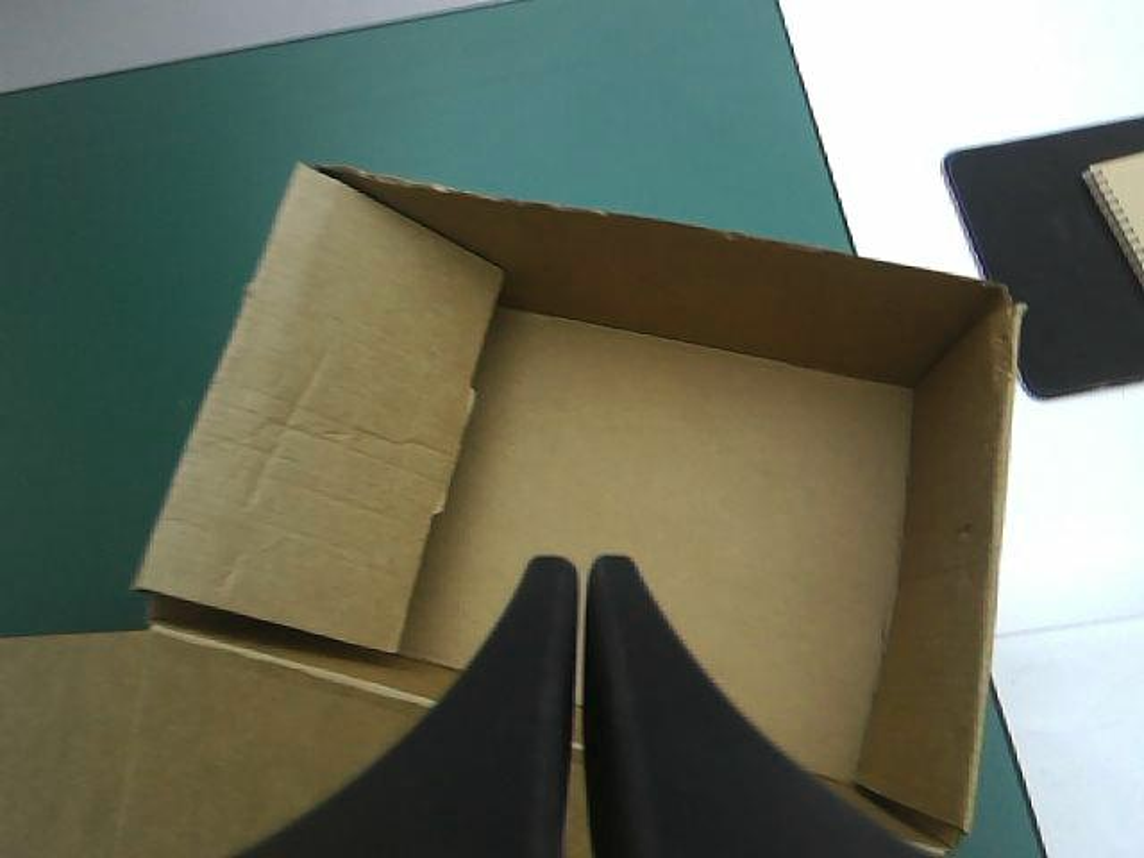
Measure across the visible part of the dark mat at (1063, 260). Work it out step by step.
Physical size ≈ 14.4 cm
Edge pixels: (1041, 136), (1088, 391)
Size in the image = √((1088 − 1041)² + (391 − 136)²) = 259 px
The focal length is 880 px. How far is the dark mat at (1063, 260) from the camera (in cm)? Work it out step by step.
Depth = focal length × physical size ÷ size in the image = 880 × 14.4 ÷ 259 = 48.9 cm
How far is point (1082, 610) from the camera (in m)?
0.428
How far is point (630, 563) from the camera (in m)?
0.116
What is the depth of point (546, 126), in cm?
50.0
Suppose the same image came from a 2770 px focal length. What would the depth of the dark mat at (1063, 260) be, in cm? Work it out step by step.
Depth = focal length × physical size ÷ size in the image = 2770 × 14.4 ÷ 259 = 154.0 cm
